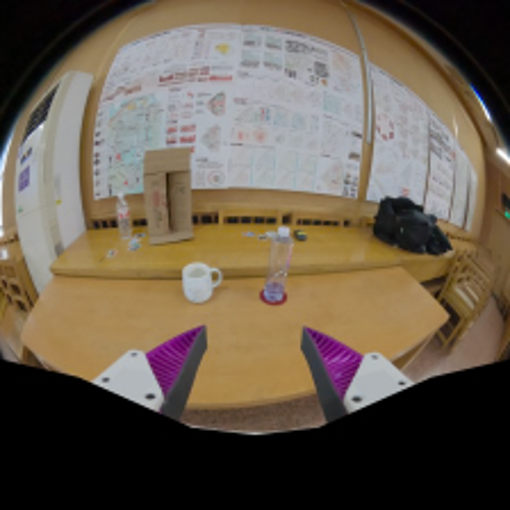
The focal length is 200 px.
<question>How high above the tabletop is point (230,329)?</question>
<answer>It's 0.0 cm up.</answer>
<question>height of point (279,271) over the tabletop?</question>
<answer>It's 11.5 cm up.</answer>
